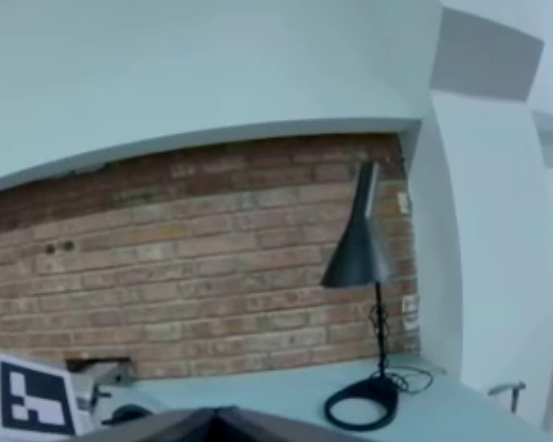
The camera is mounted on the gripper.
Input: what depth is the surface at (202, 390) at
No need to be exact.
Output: 24 inches
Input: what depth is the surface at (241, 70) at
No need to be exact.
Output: 27 inches
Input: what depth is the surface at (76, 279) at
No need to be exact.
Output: 27 inches
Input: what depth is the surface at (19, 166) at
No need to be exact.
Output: 23 inches
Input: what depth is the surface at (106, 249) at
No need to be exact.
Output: 28 inches
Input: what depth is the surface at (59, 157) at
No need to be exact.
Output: 23 inches
